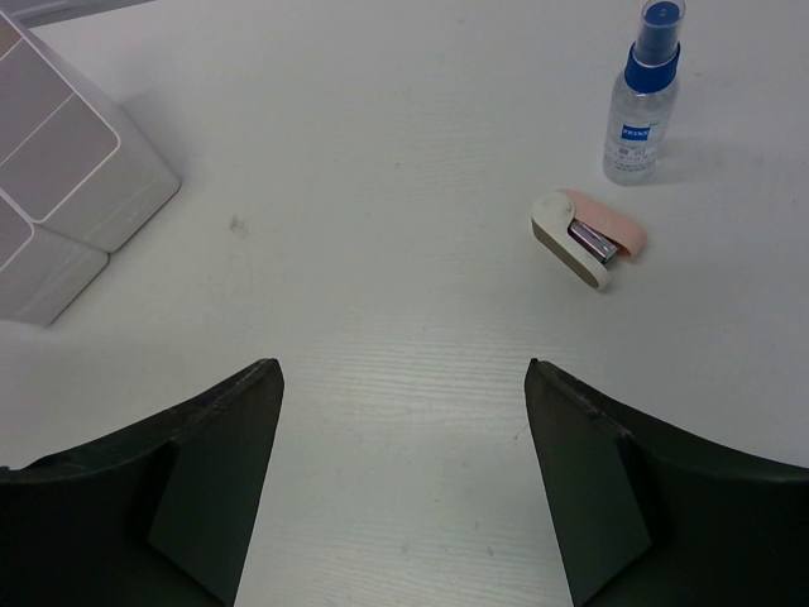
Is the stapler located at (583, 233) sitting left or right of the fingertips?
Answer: right
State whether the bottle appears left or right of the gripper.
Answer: right
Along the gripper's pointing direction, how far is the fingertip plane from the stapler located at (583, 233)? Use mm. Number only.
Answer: 148
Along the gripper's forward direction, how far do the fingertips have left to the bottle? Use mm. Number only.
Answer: 154
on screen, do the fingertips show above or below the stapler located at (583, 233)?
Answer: below
